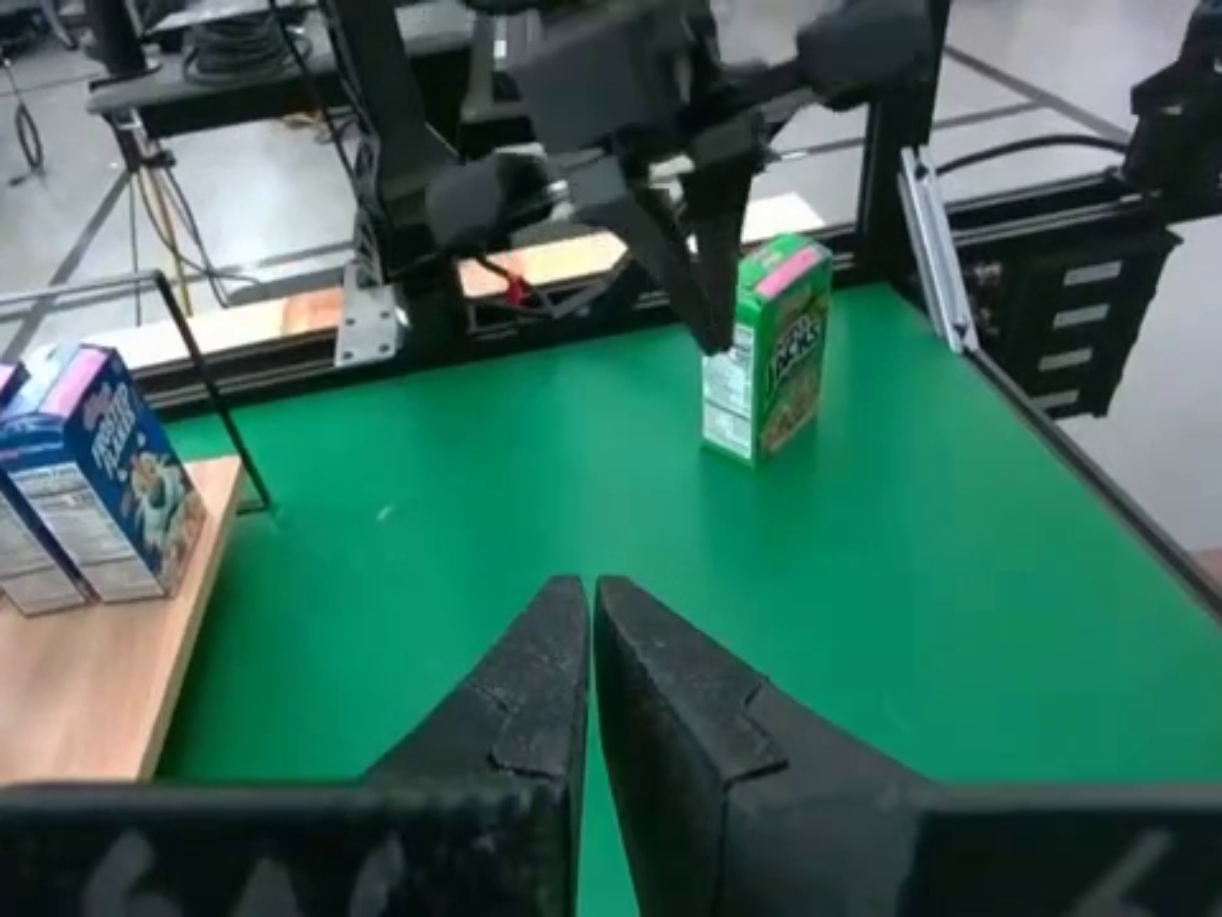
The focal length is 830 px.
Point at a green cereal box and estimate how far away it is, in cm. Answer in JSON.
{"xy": [765, 373], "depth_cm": 47.6}
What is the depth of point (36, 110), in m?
4.593
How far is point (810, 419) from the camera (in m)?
0.548
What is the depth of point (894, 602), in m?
0.432
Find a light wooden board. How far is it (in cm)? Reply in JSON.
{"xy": [62, 678], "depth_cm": 42.2}
